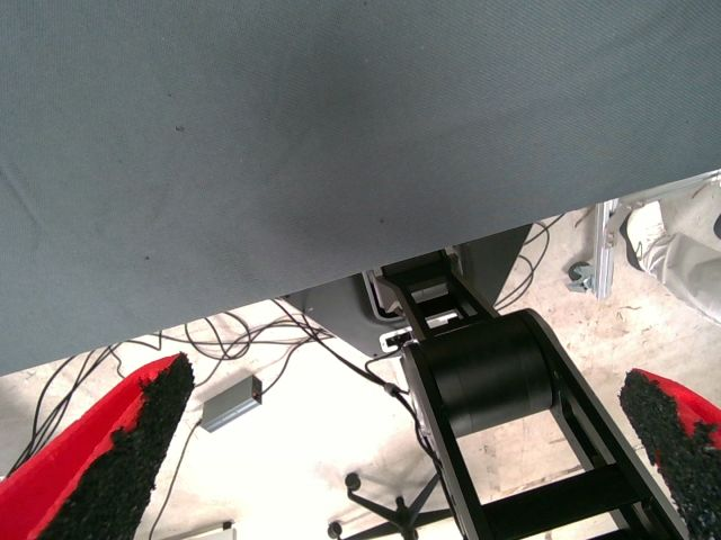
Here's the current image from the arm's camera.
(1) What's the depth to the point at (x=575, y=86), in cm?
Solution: 18.9 cm
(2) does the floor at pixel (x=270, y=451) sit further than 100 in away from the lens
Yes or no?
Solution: no
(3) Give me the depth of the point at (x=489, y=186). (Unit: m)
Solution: 0.208 m
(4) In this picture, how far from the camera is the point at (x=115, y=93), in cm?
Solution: 15.7 cm
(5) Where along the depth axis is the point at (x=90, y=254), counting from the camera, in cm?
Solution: 18.8 cm
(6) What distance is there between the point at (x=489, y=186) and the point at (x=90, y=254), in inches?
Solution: 7.2 in
